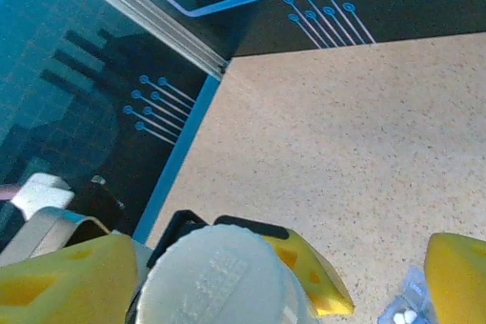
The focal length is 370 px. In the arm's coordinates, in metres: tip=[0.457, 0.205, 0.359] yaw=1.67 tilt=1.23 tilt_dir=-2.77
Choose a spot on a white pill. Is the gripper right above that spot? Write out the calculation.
White pill: at (398, 319)
Spot straight below the gripper: (294, 259)
Error right in the image ≈ -0.105 m, ignoring height (the point only appears right of the landing spot because of the viewpoint)
Error up in the image ≈ 0.044 m, ignoring height (the point only appears below the landing spot because of the viewpoint)
Image right, in the arm's axes = (cos(yaw), sin(yaw)) = (cos(1.67), sin(1.67)) = (-0.099, 0.995)
Image up, in the arm's axes = (-sin(yaw), cos(yaw)) = (-0.995, -0.099)
Move = error right × image right + error up × image up = -0.105 × (-0.099, 0.995) + 0.044 × (-0.995, -0.099) = (-0.033, -0.109) m
Target = tip + move = (0.457, 0.205) + (-0.033, -0.109) = (0.424, 0.096) m
Distance to move = √((-0.033)² + (-0.109)²) = 0.114 m
Lined up (within 0.02 m)? 0.114 ≥ 0.02, so no
